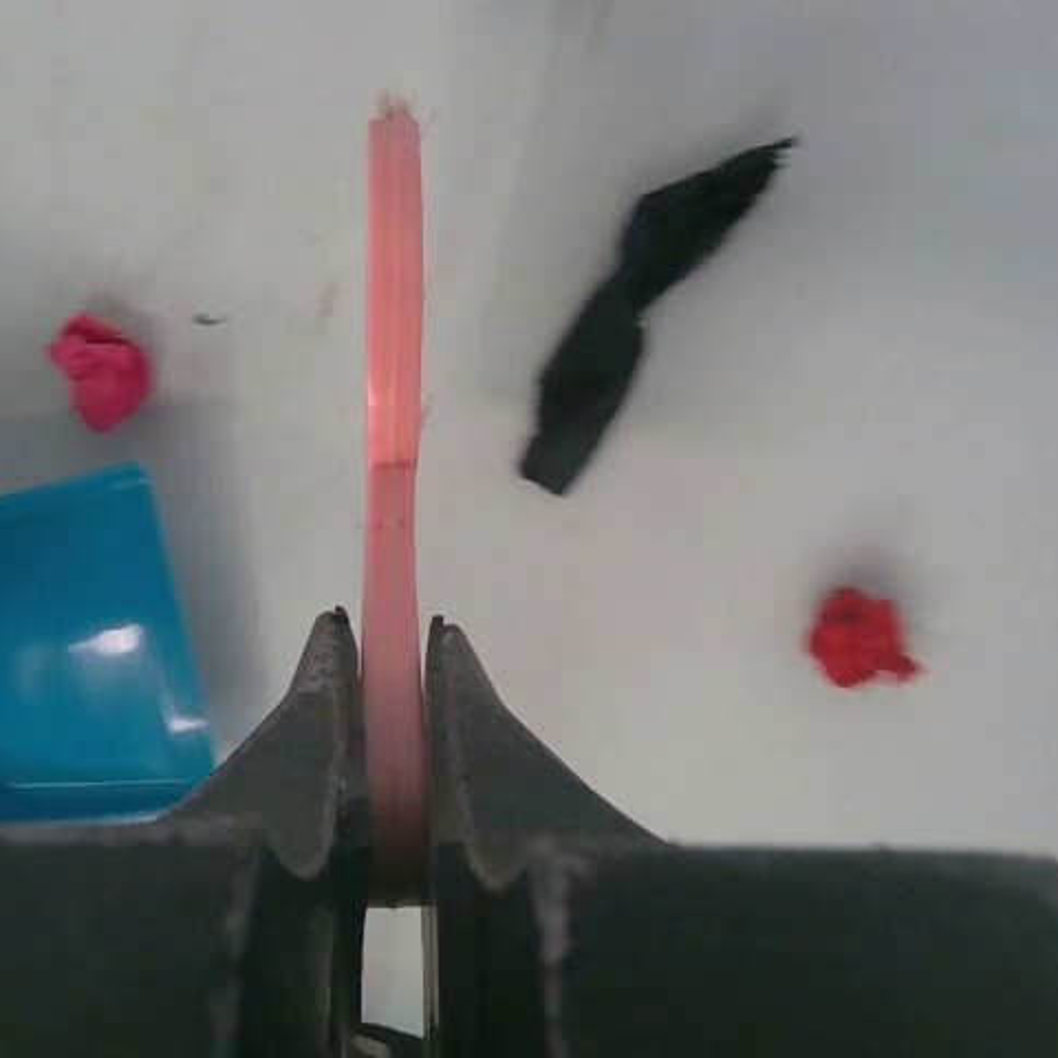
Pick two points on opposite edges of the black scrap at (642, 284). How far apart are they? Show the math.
True size ≈ 13.1 cm
Edge pixels: (520, 473), (725, 158)
Size in pixels = √((725 - 520)² + (473 - 158)²) = 376 px
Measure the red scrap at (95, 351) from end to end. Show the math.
True size ≈ 4.3 cm
Edge pixels: (77, 314), (129, 416)
Size in pixels = √((129 - 77)² + (416 - 314)²) = 114 px
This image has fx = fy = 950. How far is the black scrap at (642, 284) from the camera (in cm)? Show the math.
Distance = focal length · true size / size in pixels = 950 · 13.1 / 376 = 33.1 cm
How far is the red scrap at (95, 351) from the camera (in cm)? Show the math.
Distance = focal length · true size / size in pixels = 950 · 4.3 / 114 = 35.8 cm
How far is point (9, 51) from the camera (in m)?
0.368
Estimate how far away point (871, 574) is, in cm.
34.2
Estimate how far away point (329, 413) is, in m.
0.361
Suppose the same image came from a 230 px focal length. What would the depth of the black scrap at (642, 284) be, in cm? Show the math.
Distance = focal length · true size / size in pixels = 230 · 13.1 / 376 = 8.0 cm
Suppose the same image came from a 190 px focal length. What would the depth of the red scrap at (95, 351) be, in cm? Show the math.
Distance = focal length · true size / size in pixels = 190 · 4.3 / 114 = 7.2 cm
